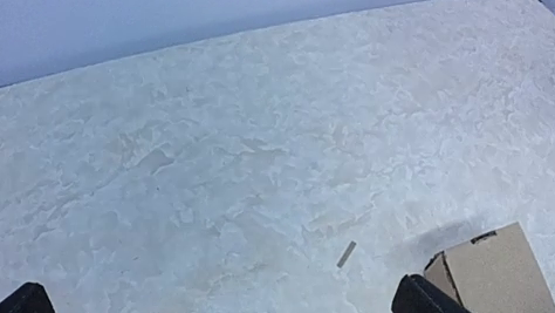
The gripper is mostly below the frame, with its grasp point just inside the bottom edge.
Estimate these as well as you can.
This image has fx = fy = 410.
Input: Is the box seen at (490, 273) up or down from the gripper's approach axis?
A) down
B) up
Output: A)
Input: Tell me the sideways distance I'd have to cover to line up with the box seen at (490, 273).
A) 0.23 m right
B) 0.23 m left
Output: A)
